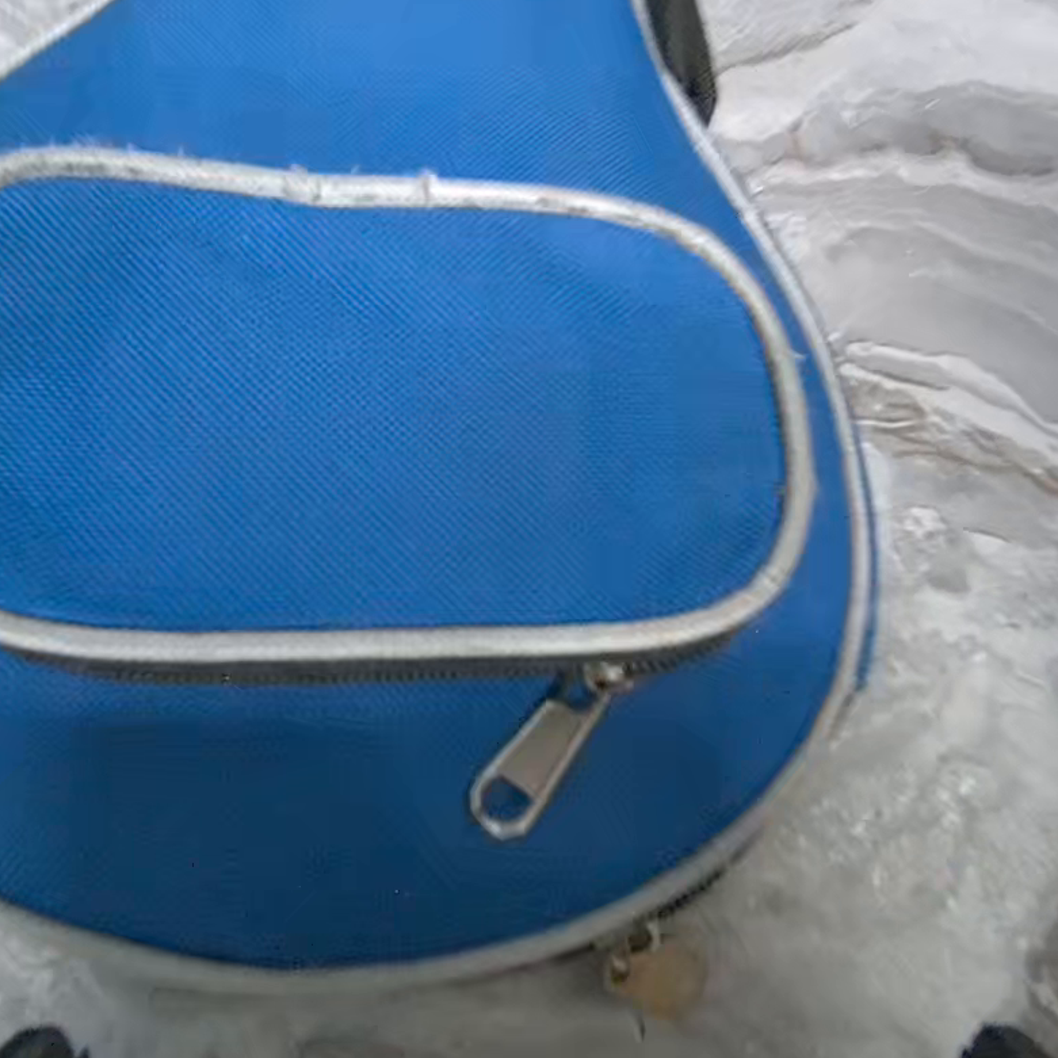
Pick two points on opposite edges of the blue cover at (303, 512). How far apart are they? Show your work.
Actual size ≈ 18.7 cm
Endpoints: (72, 25), (516, 961)
Apparent size = √((516 - 72)² + (961 - 25)²) = 1036 px
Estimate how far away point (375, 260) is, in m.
0.154
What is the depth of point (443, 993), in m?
0.158
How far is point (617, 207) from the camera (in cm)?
16.3
